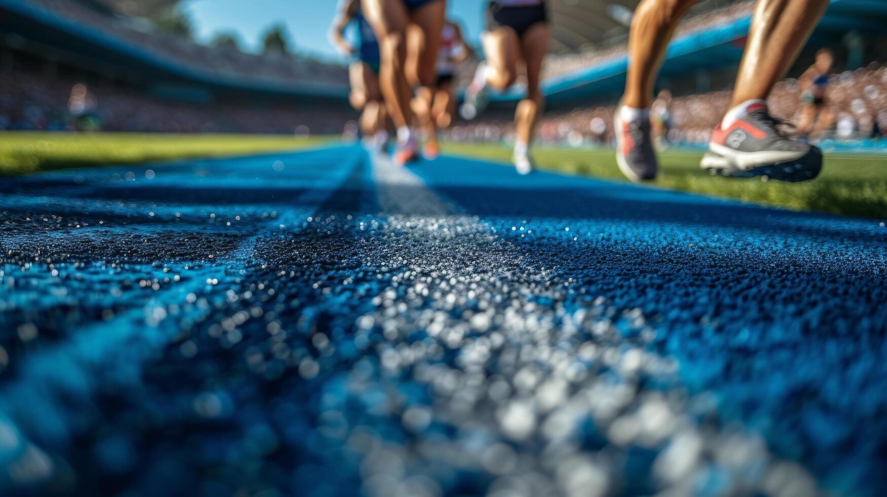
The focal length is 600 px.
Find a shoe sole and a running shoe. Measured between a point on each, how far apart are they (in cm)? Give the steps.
Shoe sole: at (769, 170), depth ≈ 135.6 cm
Running shoe: at (760, 150), depth ≈ 135.5 cm
Offset in the image plane ≈ 4.9 cm
Depth offset = 135.6 - 135.5 = 0.1 cm
Total distance = √(offset in the image plane² + depth offset²) = √(4.9² + 0.1²) = 4.9 cm
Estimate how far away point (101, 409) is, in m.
0.491
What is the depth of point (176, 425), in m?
0.483
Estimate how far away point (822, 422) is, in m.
0.489
